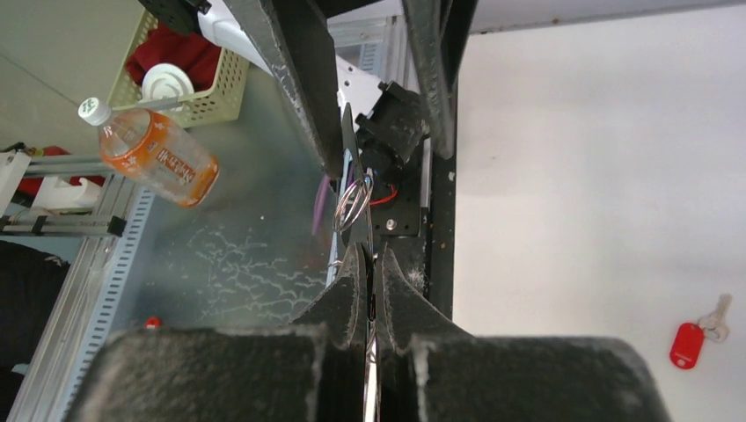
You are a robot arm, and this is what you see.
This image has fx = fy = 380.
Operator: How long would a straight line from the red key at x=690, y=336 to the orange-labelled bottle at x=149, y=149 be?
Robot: Looks like 66.1 centimetres.
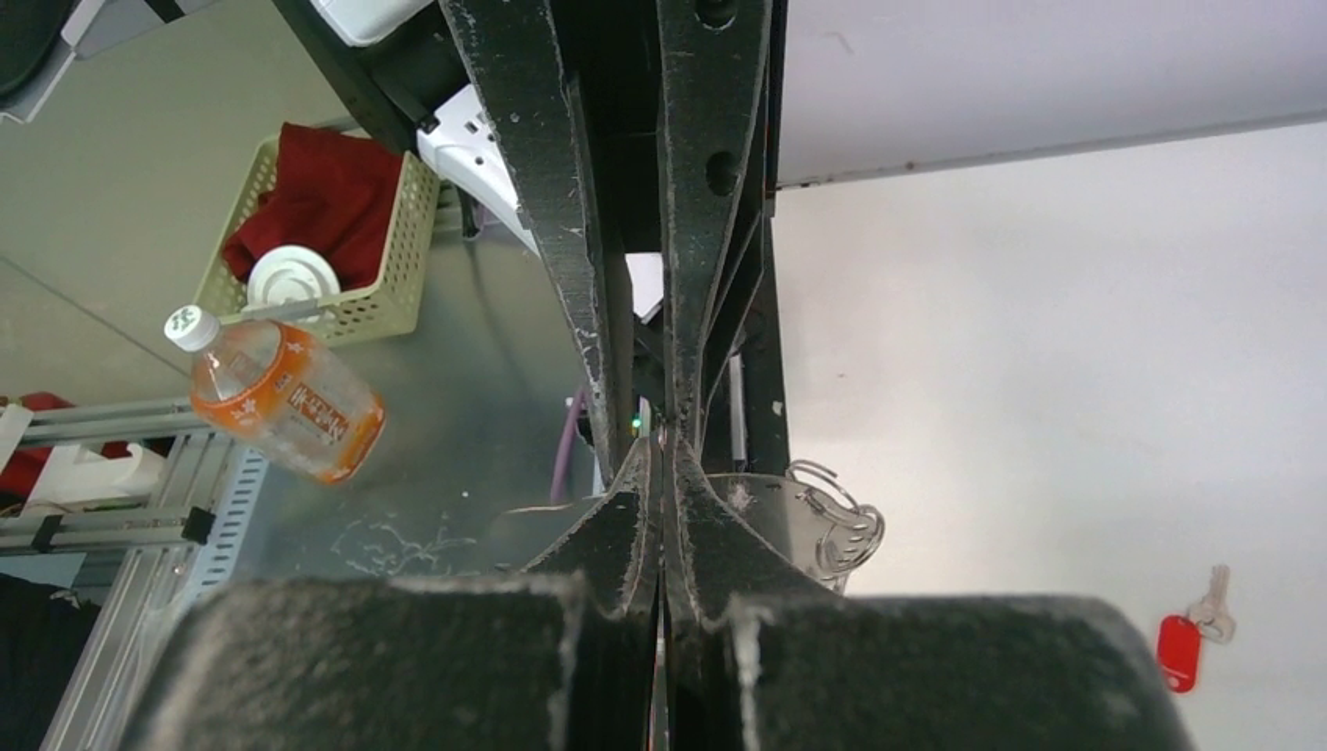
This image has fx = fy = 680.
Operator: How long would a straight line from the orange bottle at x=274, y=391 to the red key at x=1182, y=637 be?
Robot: Looks like 66.3 centimetres.
